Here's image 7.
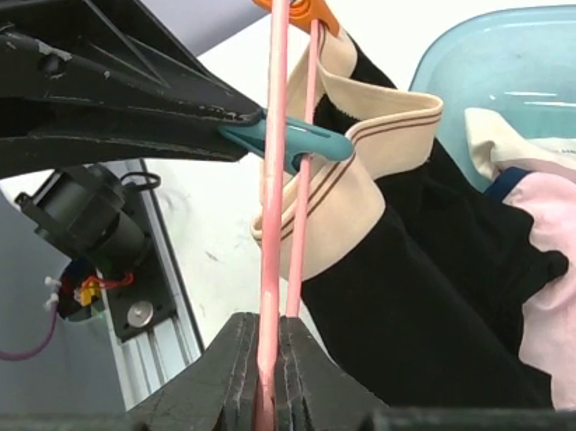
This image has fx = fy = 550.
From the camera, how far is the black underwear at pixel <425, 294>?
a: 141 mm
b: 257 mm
b
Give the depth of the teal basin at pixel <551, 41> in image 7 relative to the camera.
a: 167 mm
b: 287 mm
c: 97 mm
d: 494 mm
d
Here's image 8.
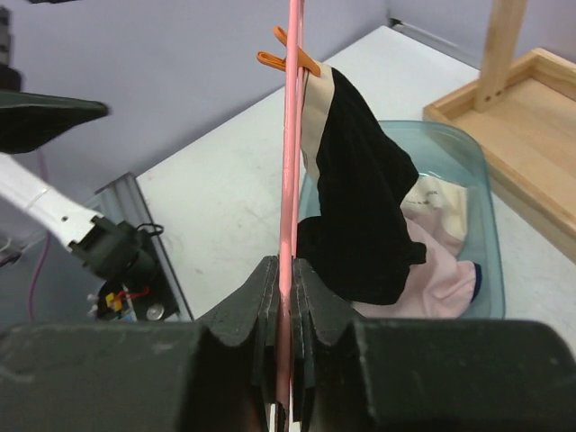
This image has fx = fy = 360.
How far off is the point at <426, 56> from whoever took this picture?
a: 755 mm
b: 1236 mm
a
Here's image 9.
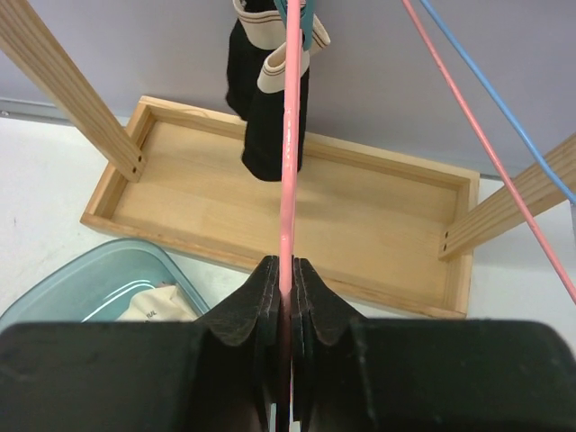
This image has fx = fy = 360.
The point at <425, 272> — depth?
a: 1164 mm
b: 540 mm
b
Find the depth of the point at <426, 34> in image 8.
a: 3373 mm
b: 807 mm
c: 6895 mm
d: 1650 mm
b
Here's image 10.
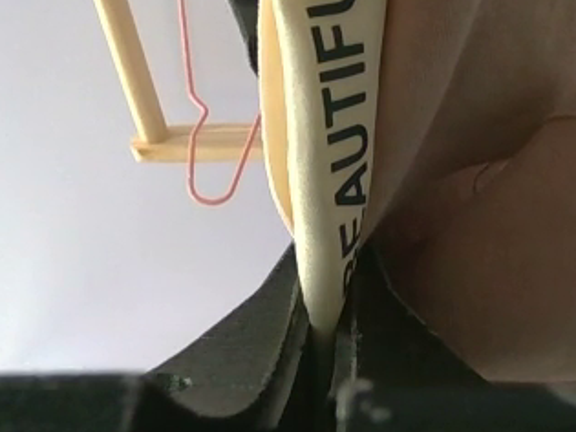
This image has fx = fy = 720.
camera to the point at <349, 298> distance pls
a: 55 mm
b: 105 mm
b
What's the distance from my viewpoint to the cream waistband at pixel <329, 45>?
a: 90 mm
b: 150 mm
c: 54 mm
a
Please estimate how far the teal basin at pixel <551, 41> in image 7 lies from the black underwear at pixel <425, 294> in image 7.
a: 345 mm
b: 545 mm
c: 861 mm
a
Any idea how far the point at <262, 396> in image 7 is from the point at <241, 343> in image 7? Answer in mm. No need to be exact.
14 mm
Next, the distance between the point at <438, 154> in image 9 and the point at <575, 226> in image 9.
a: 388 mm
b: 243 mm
b
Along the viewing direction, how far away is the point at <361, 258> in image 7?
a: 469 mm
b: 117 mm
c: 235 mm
c
